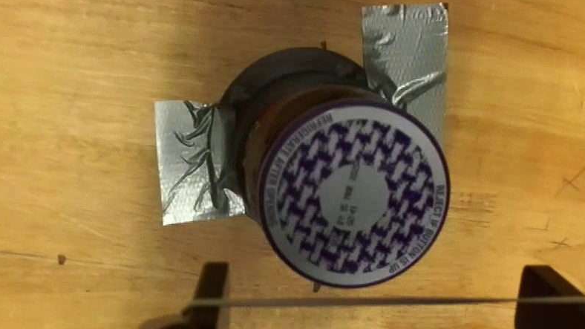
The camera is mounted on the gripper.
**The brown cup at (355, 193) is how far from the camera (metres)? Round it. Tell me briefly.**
0.17 meters, roughly.

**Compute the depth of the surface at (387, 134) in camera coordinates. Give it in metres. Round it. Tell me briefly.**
About 0.17 meters from the camera.

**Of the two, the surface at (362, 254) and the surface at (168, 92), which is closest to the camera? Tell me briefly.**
The surface at (362, 254), I think.

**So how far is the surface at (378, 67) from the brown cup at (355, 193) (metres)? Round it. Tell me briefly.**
Roughly 0.15 meters.

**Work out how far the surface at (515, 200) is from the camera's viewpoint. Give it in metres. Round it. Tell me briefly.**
That's 0.33 meters.

